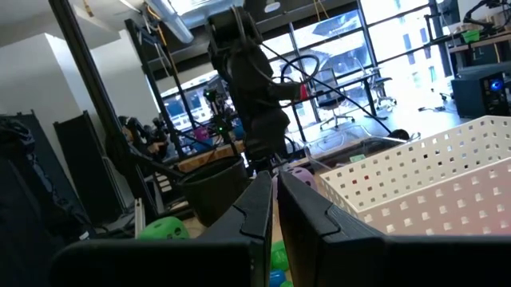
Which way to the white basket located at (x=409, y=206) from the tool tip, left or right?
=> right
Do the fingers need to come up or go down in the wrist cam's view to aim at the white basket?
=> down
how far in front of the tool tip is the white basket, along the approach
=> 13.8 centimetres
